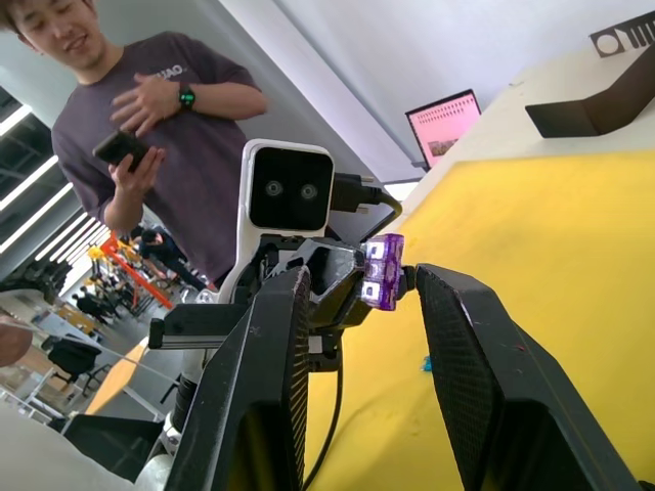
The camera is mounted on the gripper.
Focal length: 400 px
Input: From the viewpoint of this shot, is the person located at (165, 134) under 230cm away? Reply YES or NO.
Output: YES
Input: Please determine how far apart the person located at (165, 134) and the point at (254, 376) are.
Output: About 98.6cm.
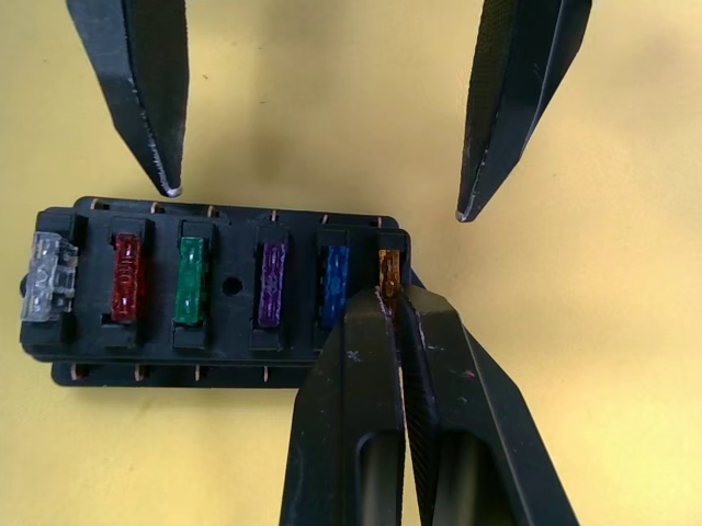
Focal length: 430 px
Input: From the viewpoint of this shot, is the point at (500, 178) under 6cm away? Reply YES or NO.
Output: NO
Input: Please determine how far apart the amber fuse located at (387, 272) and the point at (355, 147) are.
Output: About 5.1cm.
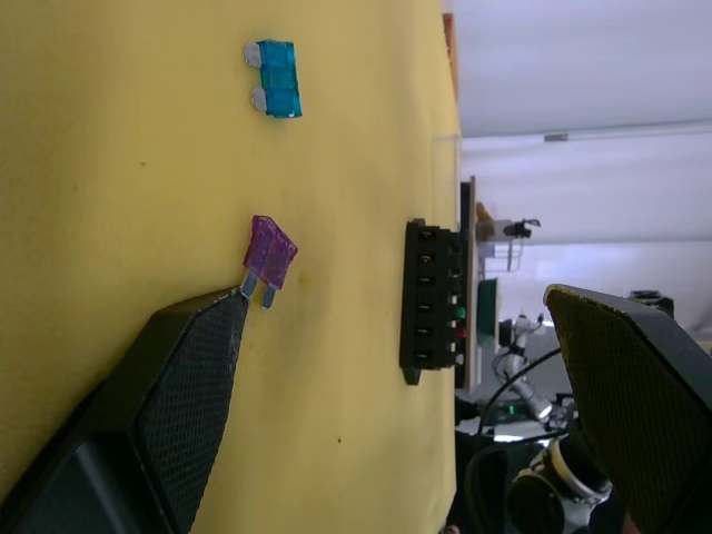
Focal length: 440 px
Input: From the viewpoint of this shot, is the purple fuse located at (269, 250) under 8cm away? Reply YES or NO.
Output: NO
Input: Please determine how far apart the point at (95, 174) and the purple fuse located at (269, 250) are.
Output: About 4.9cm.
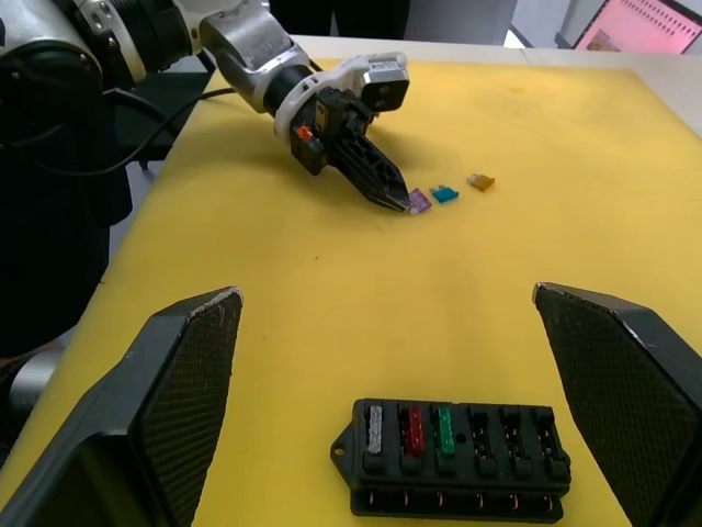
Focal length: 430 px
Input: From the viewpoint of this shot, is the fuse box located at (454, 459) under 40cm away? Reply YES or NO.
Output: YES
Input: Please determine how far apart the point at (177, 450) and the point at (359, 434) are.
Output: About 13.3cm.
